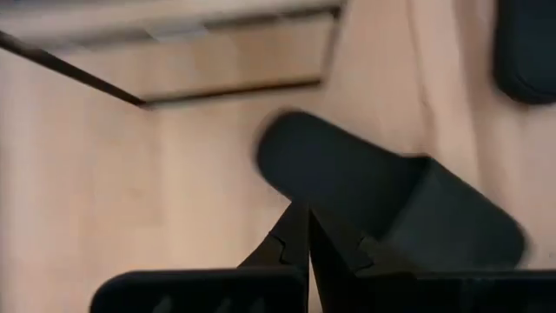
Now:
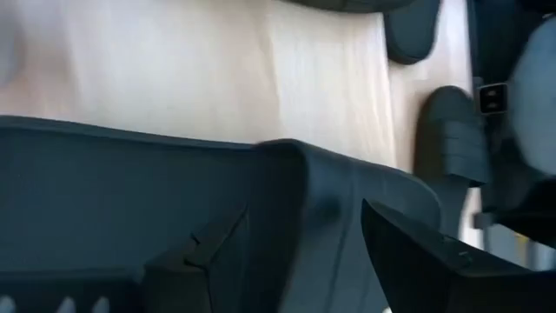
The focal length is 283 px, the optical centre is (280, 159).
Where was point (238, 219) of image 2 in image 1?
on the gripper
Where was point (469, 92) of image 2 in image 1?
out of view
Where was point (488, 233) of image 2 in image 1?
out of view
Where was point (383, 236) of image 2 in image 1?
on the gripper
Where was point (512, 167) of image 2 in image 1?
out of view
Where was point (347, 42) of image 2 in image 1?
out of view
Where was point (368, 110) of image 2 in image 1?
out of view
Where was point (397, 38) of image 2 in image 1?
out of view
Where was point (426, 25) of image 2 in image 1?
out of view
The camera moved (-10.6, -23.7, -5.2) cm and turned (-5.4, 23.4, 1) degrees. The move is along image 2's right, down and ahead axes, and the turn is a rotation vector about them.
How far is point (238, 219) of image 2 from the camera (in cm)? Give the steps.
In image 1: it moves with the camera, so can't triangulate
Estimated depth ≈ 8.4 cm
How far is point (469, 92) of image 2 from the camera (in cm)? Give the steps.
In image 1: out of view, so can't triangulate
Estimated depth ≈ 42.6 cm
